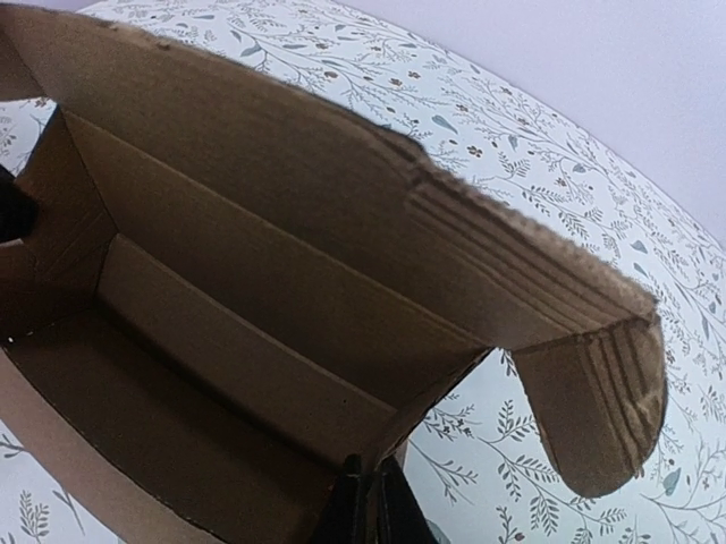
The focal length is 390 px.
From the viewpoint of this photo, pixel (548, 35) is 42 cm away.
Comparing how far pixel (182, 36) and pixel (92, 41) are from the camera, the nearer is pixel (92, 41).
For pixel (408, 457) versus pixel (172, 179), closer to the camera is pixel (172, 179).
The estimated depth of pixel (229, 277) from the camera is 14 cm.
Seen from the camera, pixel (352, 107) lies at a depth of 35 cm.
